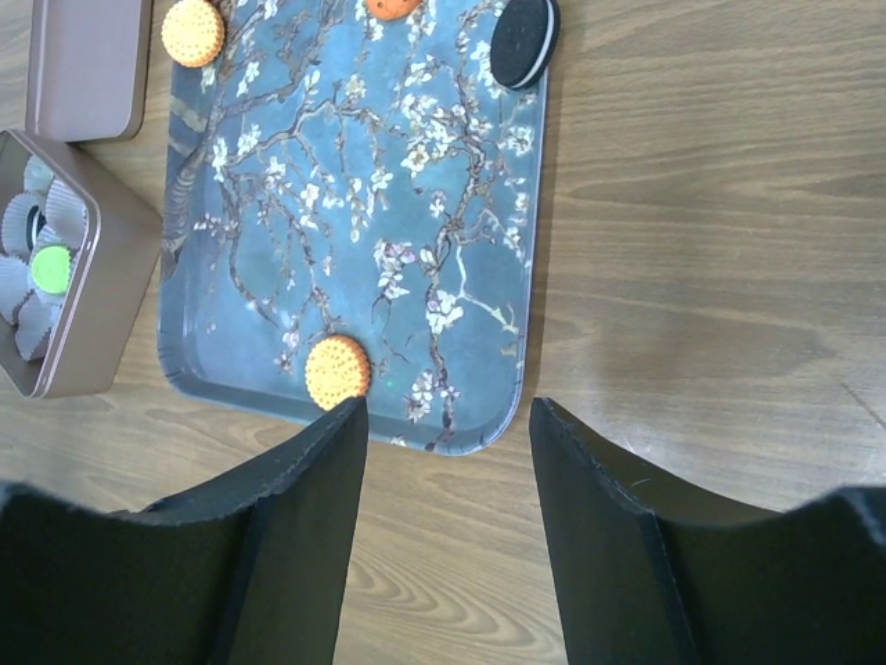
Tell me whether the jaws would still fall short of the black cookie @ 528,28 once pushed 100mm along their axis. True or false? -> True
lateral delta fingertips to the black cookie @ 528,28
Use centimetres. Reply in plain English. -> Compared with the fingertips, the black cookie @ 528,28 sits off to the side by 4.0cm right.
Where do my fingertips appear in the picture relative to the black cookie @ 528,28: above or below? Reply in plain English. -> The fingertips appear below the black cookie @ 528,28 in the picture.
